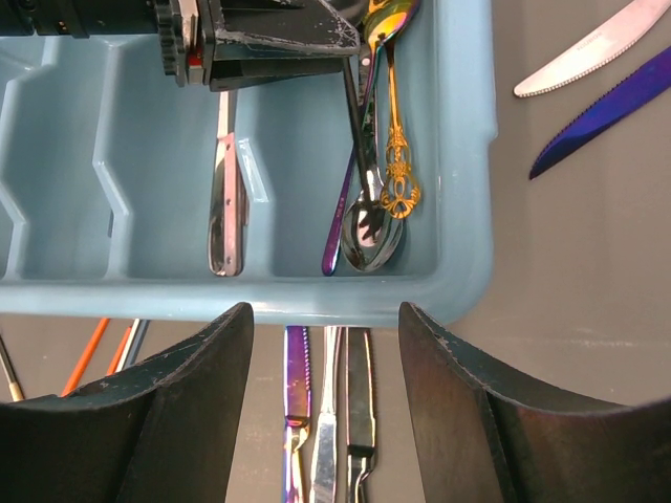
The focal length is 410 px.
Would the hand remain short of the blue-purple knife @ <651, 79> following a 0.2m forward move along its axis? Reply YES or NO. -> NO.
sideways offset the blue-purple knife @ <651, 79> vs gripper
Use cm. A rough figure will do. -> right by 19
